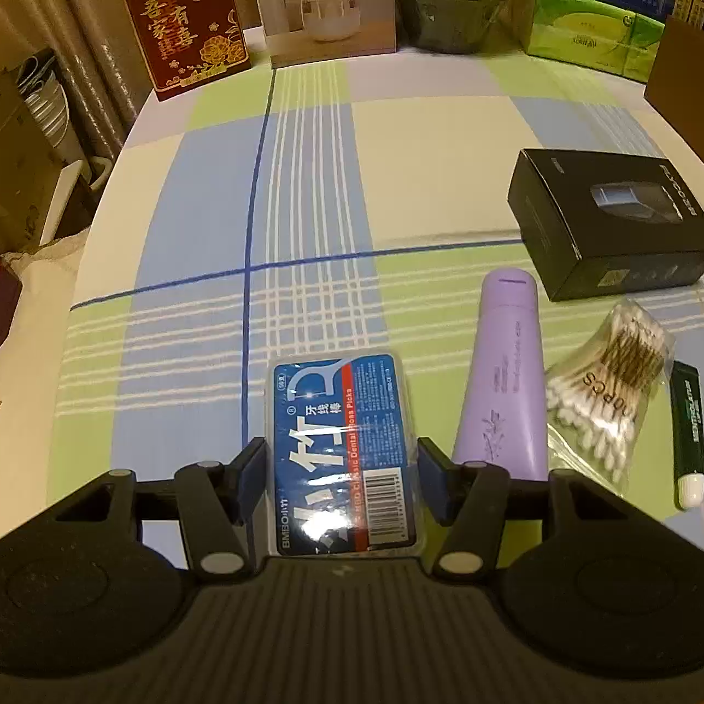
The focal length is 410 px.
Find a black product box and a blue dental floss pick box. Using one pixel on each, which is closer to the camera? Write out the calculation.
Black product box: pixel (606, 223), depth ≈ 17.0 cm
Blue dental floss pick box: pixel (339, 435), depth ≈ 14.2 cm
Compare the depths: 14.2 < 17.0
Closer to the camera: blue dental floss pick box
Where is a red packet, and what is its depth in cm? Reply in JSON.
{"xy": [191, 42], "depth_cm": 29.7}
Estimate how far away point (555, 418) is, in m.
0.163
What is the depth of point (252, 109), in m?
0.312
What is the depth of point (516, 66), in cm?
33.0
